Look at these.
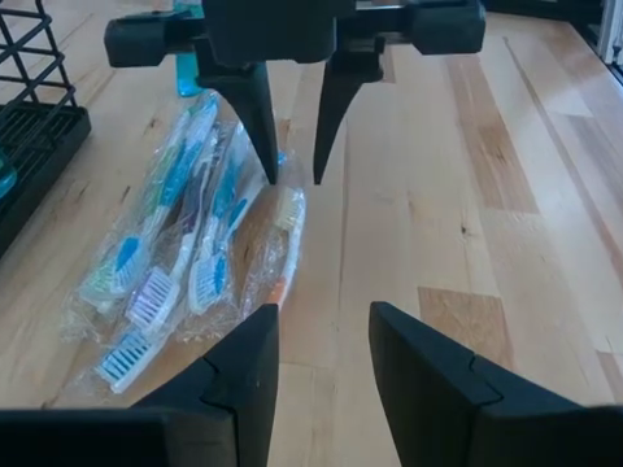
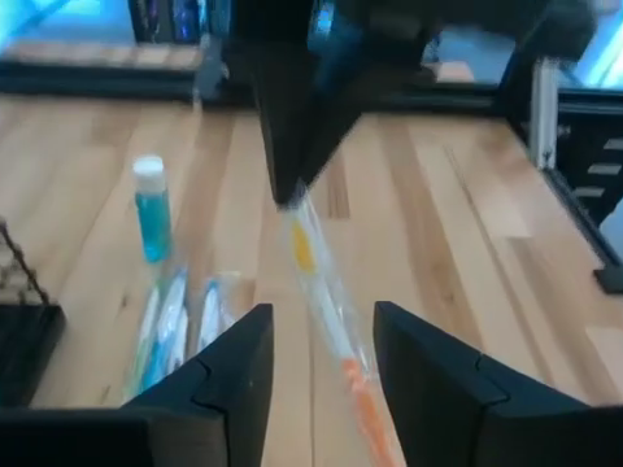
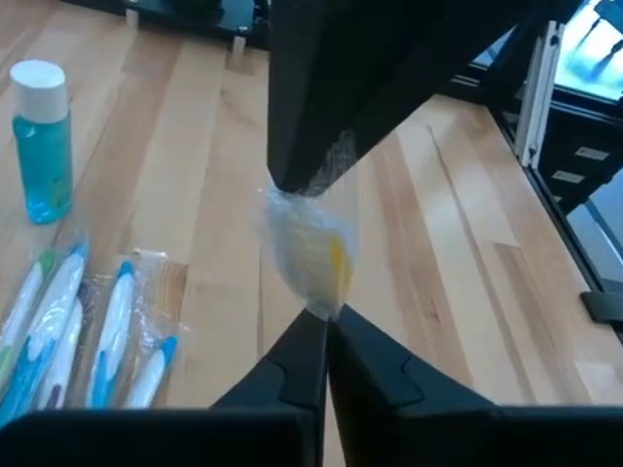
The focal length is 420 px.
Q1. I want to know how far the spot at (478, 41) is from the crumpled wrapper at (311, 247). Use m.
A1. About 0.047 m

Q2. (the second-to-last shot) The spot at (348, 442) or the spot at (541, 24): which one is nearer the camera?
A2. The spot at (541, 24)

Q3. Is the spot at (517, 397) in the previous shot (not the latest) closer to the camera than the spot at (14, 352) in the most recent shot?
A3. Yes

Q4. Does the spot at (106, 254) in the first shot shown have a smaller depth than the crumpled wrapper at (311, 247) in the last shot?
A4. No

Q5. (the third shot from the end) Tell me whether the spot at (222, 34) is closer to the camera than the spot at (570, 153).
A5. Yes

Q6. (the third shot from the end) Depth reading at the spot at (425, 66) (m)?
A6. About 0.416 m

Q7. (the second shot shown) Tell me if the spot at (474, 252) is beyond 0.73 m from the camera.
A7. No

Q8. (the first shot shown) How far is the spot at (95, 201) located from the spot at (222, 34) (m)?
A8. About 0.153 m

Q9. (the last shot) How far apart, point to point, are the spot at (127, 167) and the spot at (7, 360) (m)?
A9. About 0.150 m

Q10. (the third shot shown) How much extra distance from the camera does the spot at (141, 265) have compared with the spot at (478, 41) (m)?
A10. About 0.171 m

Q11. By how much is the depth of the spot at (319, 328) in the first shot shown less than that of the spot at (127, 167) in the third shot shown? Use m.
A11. 0.076 m

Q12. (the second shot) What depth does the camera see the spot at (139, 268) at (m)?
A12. About 0.350 m

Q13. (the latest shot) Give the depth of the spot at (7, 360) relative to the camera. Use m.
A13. About 0.176 m

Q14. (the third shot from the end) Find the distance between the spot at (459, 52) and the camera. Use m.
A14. About 0.197 m

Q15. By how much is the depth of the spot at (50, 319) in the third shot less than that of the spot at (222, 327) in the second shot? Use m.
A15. 0.116 m

